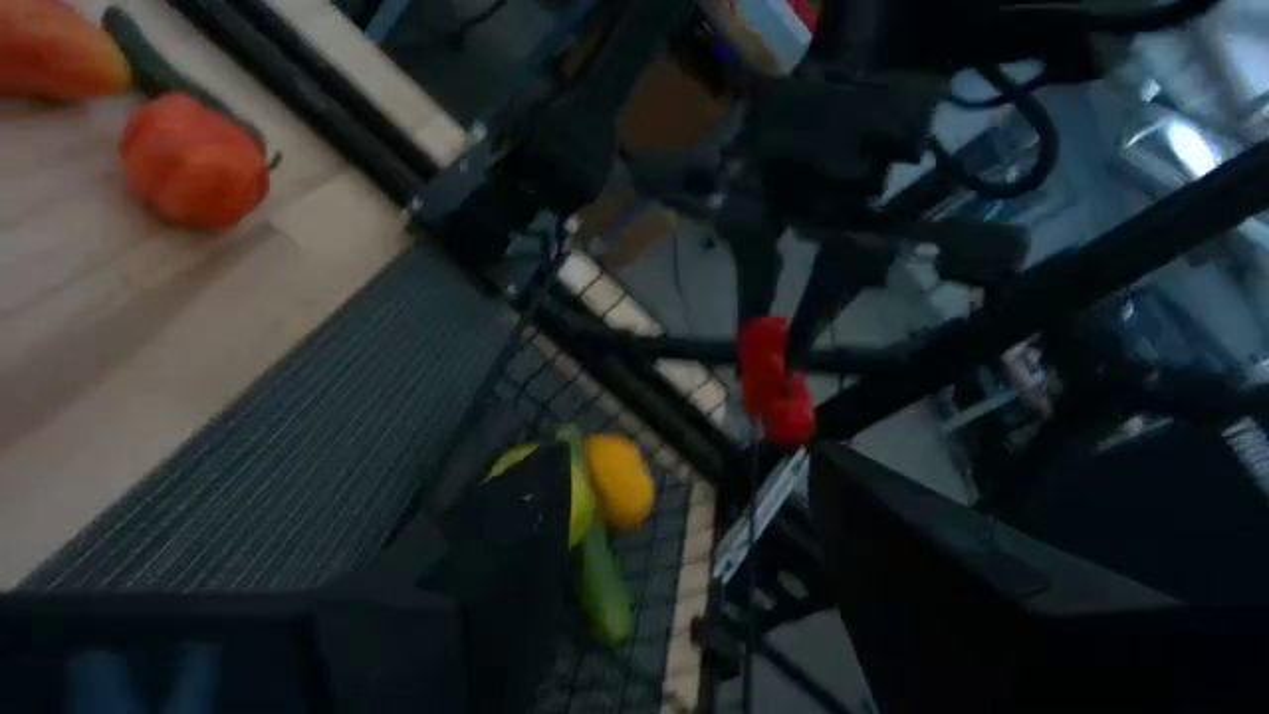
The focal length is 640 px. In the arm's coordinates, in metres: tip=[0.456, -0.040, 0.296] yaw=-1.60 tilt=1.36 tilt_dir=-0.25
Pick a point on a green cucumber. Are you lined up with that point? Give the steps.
Green cucumber: pixel (605, 597)
Where the gripper would land if lowered straight down: below the picture
Gap right in the picture ≈ 0.204 m
Gap up in the picture ≈ 0.180 m
Picture right, in the arm's axes = (cos(yaw), sin(yaw)) = (cos(-1.60), sin(-1.60)) = (-0.029, -1.000)
Picture up, in the arm's axes = (-sin(yaw), cos(yaw)) = (1.000, -0.029)
Move = gap right * picture right + gap up * picture up = 0.204 * (-0.029, -1.000) + 0.180 * (1.000, -0.029) = (0.174, -0.209) m
New position = tip + move = (0.456, -0.040) + (0.174, -0.209) = (0.630, -0.249) m
Distance to move = sqrt(0.174^2 + (-0.209)^2) = 0.272 m
Lined up (within 0.02 m)? 0.272 >= 0.02, so no
